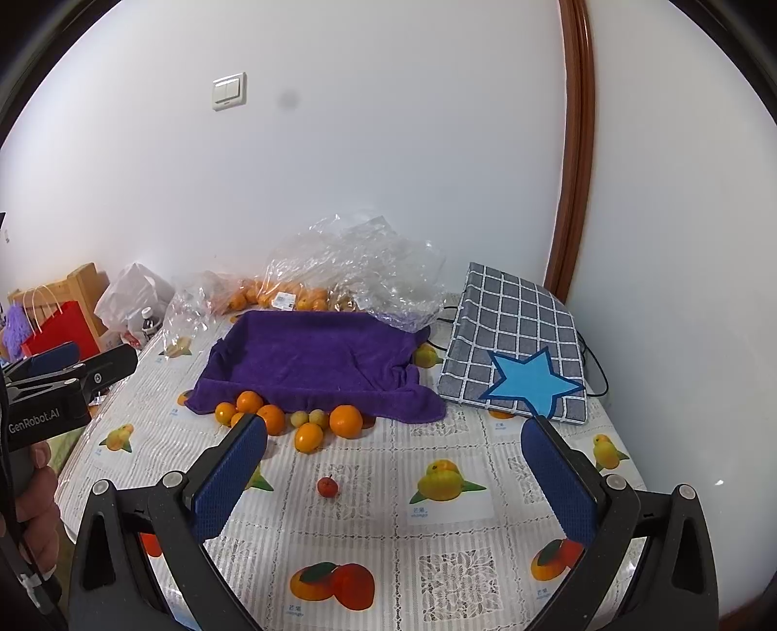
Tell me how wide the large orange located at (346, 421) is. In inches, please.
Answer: ~1.7 inches
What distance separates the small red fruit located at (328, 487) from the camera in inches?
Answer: ~11.4 inches
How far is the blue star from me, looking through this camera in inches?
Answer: ~16.9 inches
